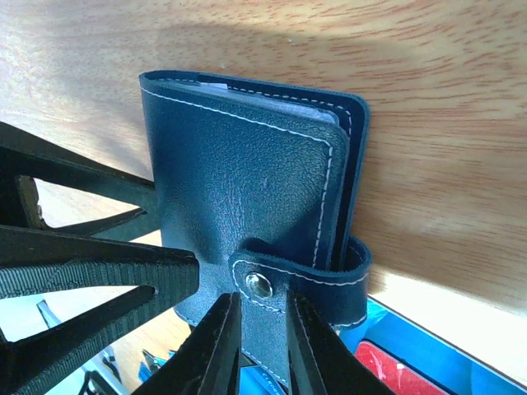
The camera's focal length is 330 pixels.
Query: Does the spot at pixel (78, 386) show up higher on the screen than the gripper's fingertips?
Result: No.
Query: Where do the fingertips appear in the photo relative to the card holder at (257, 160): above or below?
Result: In the photo, the fingertips are below the card holder at (257, 160).
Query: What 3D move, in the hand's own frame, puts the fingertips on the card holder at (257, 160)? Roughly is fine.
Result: Getting the fingertips onto the card holder requires moving 0 cm to the left, 4 cm up and 1 cm forward.
